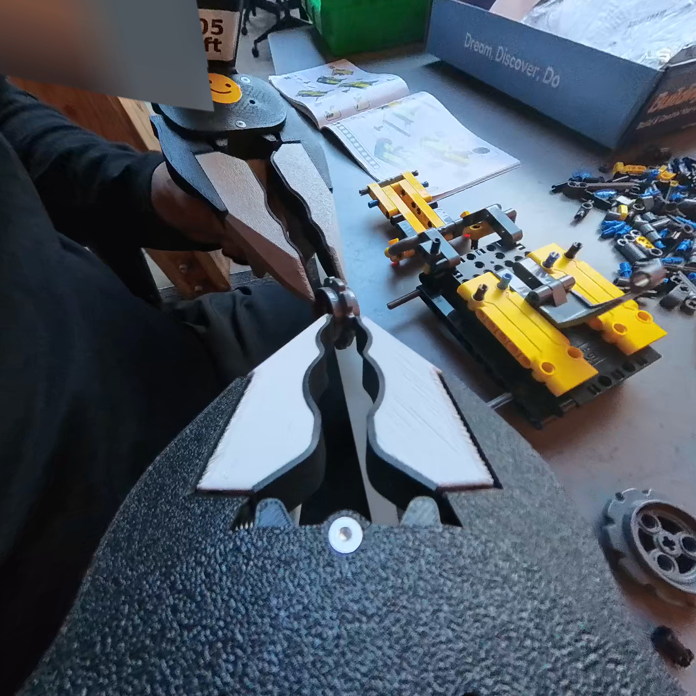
Question: Which object lies further away from the lens, pixel [294, 288] or pixel [246, 483]?
Answer: pixel [294, 288]

Question: Which object lies further away from the lens, pixel [532, 397] or pixel [416, 326]?
Answer: pixel [416, 326]

Question: Which object lies further away from the lens, pixel [288, 647] or pixel [683, 631]?
Answer: pixel [683, 631]

